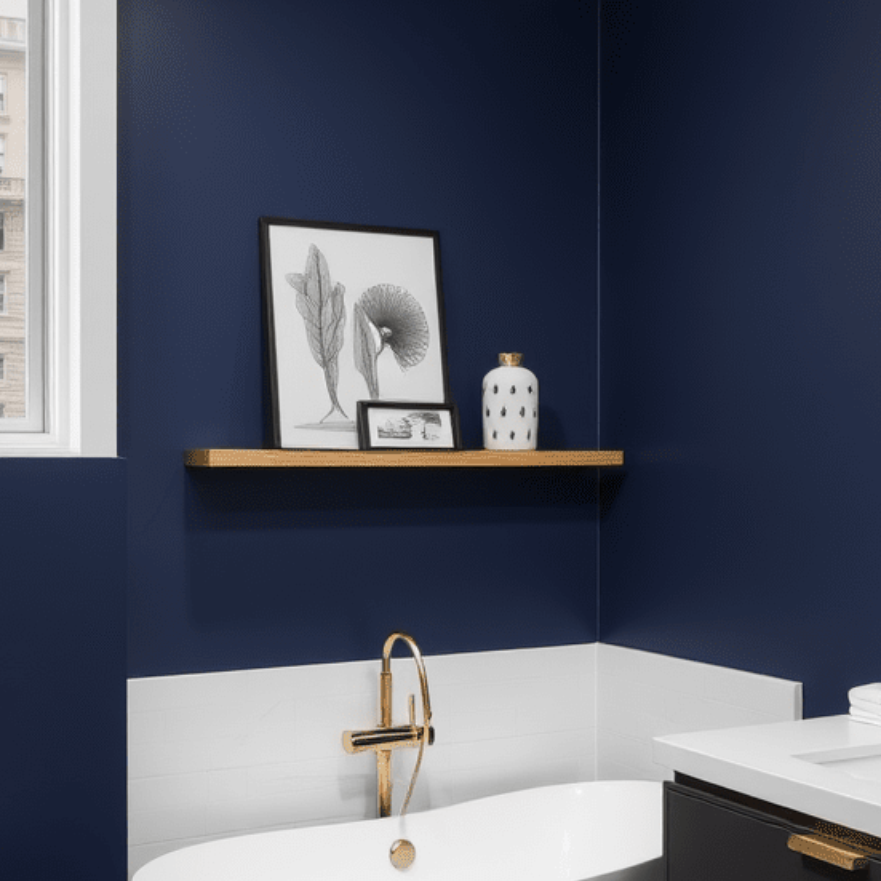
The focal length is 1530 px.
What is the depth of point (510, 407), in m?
3.781
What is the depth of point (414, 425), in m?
3.684
